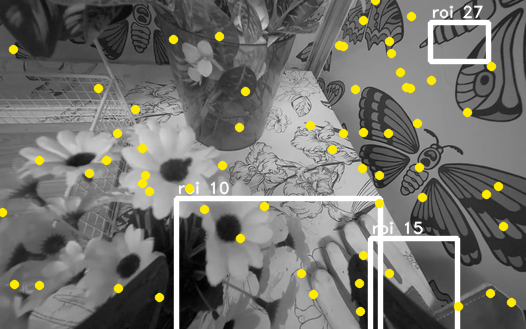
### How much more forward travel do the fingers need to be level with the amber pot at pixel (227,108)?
~180 mm

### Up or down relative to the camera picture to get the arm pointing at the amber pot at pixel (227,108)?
up

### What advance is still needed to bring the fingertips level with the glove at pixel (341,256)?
~96 mm

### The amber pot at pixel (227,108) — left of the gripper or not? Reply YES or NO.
YES

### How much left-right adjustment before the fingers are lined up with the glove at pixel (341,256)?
right by 103 mm

